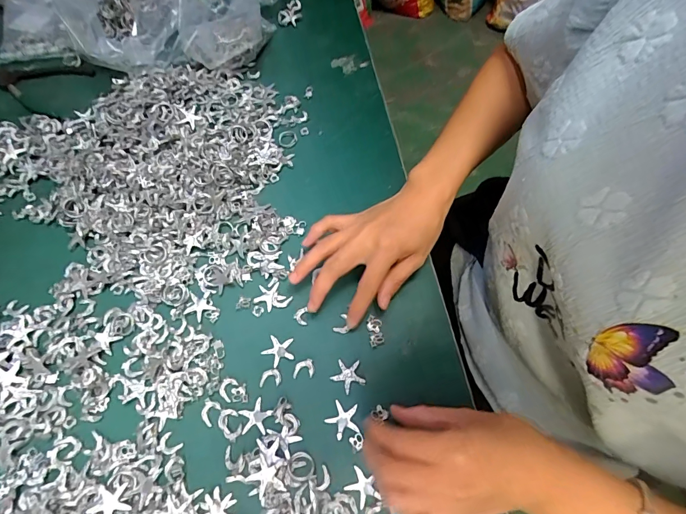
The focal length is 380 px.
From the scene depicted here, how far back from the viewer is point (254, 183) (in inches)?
16.33

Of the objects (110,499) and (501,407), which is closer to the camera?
(110,499)

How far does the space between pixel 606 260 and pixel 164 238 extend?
1.195 feet

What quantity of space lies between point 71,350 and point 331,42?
0.48 metres

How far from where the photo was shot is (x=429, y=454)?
0.802ft

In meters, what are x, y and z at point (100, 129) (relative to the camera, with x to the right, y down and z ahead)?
(-0.277, -0.146, 0.434)

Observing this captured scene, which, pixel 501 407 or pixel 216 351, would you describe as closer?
pixel 216 351

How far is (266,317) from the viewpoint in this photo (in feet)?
1.17

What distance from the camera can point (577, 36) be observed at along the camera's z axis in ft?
0.86

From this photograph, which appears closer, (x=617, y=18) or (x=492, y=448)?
(x=617, y=18)

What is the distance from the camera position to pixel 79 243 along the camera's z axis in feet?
1.28

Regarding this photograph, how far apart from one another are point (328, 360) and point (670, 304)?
23.9 cm

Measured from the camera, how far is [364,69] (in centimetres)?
48.8

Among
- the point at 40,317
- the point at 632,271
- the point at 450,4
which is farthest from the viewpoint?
the point at 450,4

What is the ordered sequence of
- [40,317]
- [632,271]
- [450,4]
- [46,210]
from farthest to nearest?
[450,4], [46,210], [40,317], [632,271]

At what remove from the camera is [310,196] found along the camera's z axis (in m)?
0.42

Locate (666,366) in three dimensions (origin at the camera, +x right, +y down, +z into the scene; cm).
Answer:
(15.3, 5.2, 18.0)

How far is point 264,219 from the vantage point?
0.39m

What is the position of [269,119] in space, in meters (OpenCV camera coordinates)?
(-0.088, -0.165, 0.455)

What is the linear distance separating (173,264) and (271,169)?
0.14 metres

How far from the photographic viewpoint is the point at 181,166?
0.41m

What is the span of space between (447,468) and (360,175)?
0.30 metres

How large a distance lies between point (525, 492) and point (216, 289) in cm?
29.5
